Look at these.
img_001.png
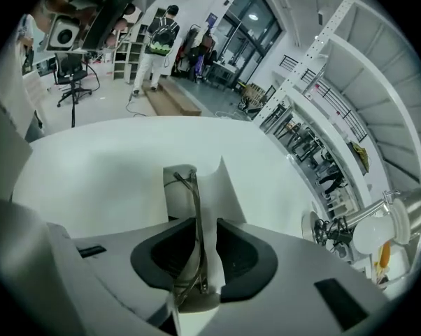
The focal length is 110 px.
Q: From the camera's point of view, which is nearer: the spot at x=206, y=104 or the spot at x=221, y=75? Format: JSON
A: {"result": "spot at x=206, y=104"}
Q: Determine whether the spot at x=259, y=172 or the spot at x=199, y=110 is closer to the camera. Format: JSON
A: {"result": "spot at x=259, y=172"}
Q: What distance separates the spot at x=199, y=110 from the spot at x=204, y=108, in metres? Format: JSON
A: {"result_m": 0.20}
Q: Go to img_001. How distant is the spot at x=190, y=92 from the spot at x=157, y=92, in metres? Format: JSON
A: {"result_m": 0.66}
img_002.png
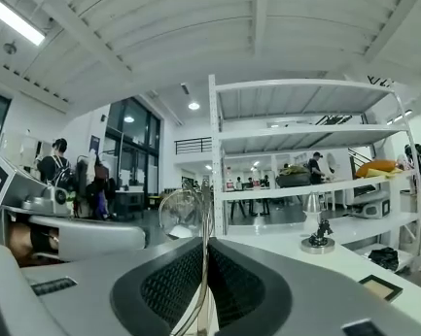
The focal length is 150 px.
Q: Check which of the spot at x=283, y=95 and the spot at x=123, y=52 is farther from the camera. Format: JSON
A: {"result": "spot at x=123, y=52"}
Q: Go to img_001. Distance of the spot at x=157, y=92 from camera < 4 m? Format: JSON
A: {"result": true}
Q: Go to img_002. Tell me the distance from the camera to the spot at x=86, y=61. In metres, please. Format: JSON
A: {"result_m": 1.42}
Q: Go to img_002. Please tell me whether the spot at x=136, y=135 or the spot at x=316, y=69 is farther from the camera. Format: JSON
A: {"result": "spot at x=136, y=135"}
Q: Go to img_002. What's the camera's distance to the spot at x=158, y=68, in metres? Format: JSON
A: {"result_m": 1.83}
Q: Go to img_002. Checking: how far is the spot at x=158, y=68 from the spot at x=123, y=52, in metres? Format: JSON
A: {"result_m": 0.54}
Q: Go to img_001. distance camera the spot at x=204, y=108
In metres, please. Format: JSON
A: {"result_m": 1.66}
